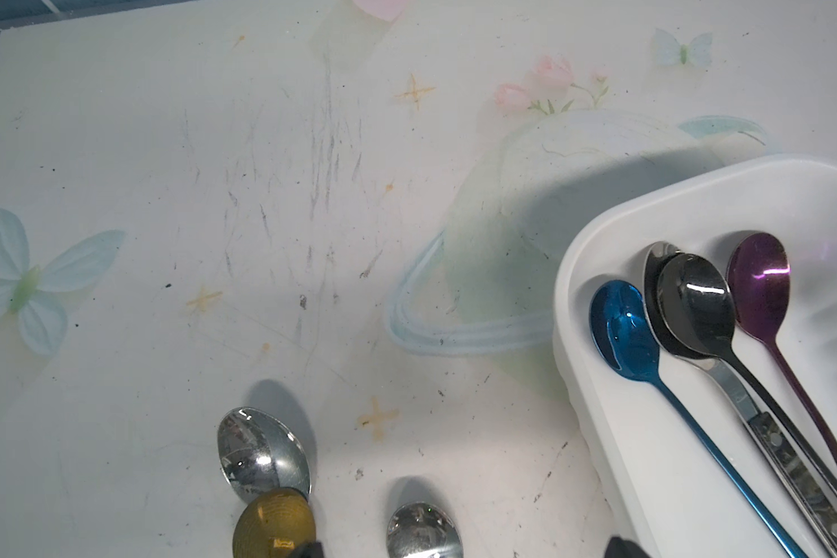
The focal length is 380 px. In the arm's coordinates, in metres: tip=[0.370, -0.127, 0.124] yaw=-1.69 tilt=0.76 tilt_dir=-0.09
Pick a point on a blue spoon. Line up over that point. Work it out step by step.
Blue spoon: pixel (622, 328)
Going straight down, the gripper lands at: (471, 488)
Gap right in the picture ≈ 0.081 m
Gap up in the picture ≈ 0.076 m
Picture right, in the arm's axes = (cos(yaw), sin(yaw)) = (cos(-1.69), sin(-1.69)) = (-0.119, -0.993)
Picture up, in the arm's axes = (-sin(yaw), cos(yaw)) = (0.993, -0.119)
Move = gap right × picture right + gap up × picture up = 0.081 × (-0.119, -0.993) + 0.076 × (0.993, -0.119) = (0.066, -0.089) m
New position = tip + move = (0.370, -0.127) + (0.066, -0.089) = (0.436, -0.216) m
Length of the move = √(0.066² + (-0.089)²) = 0.111 m
Lined up to begin with (within 0.02 m)? 0.111 ≥ 0.02, so no
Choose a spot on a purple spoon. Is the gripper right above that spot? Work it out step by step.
Purple spoon: pixel (761, 281)
Going straight down, the gripper lands at: (471, 488)
Gap right in the picture ≈ 0.159 m
Gap up in the picture ≈ 0.101 m
Picture right, in the arm's axes = (cos(yaw), sin(yaw)) = (cos(-1.69), sin(-1.69)) = (-0.119, -0.993)
Picture up, in the arm's axes = (-sin(yaw), cos(yaw)) = (0.993, -0.119)
Move = gap right × picture right + gap up × picture up = 0.159 × (-0.119, -0.993) + 0.101 × (0.993, -0.119) = (0.081, -0.170) m
New position = tip + move = (0.370, -0.127) + (0.081, -0.170) = (0.451, -0.297) m
Length of the move = √(0.081² + (-0.170)²) = 0.188 m
Lined up (within 0.02 m)? 0.188 ≥ 0.02, so no
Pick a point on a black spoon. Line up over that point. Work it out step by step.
Black spoon: pixel (696, 305)
Going straight down, the gripper lands at: (471, 488)
Gap right in the picture ≈ 0.117 m
Gap up in the picture ≈ 0.085 m
Picture right, in the arm's axes = (cos(yaw), sin(yaw)) = (cos(-1.69), sin(-1.69)) = (-0.119, -0.993)
Picture up, in the arm's axes = (-sin(yaw), cos(yaw)) = (0.993, -0.119)
Move = gap right × picture right + gap up × picture up = 0.117 × (-0.119, -0.993) + 0.085 × (0.993, -0.119) = (0.070, -0.126) m
New position = tip + move = (0.370, -0.127) + (0.070, -0.126) = (0.440, -0.253) m
Length of the move = √(0.070² + (-0.126)²) = 0.144 m
Lined up to begin with (within 0.02 m)? 0.144 ≥ 0.02, so no
